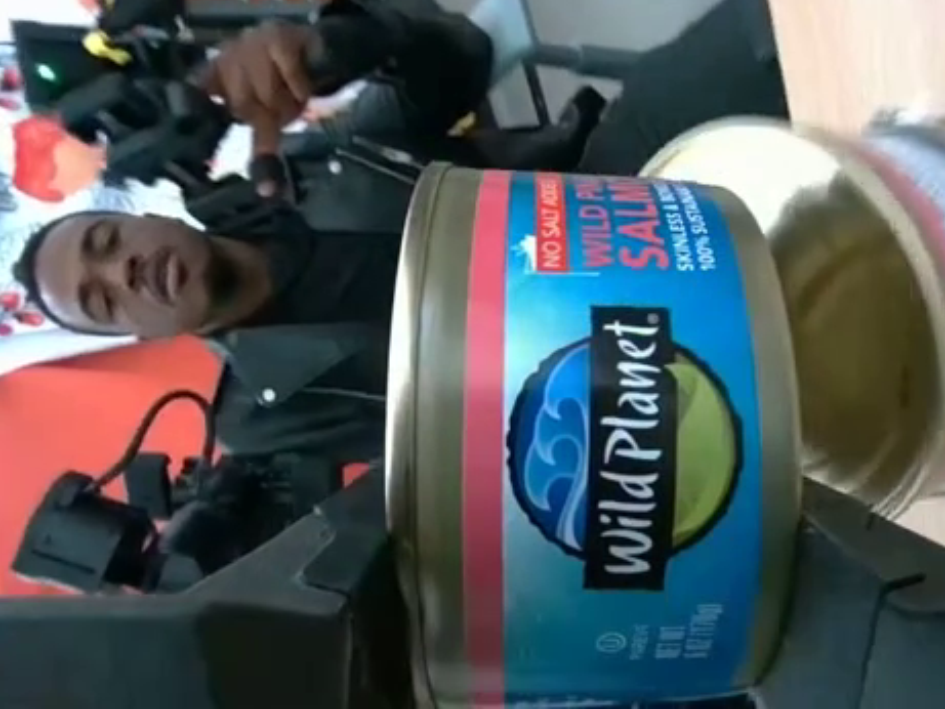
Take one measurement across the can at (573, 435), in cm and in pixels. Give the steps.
Physical size ~ 4.4 cm
Edges: (388, 435), (798, 435)
Apparent size = 798 - 388 = 410 px
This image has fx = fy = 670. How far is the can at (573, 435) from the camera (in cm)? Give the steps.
Distance from the camera = focal length * physical size / apparent size = 670 * 4.4 / 410 = 7.2 cm
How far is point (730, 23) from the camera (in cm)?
48.7
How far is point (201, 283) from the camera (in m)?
0.589
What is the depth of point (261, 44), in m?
0.468
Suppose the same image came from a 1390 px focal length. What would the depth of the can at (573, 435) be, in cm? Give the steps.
Distance from the camera = focal length * physical size / apparent size = 1390 * 4.4 / 410 = 14.9 cm
